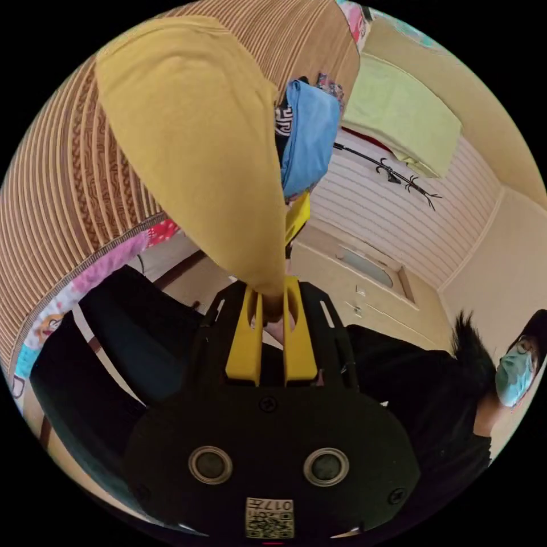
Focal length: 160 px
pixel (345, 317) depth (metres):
1.11
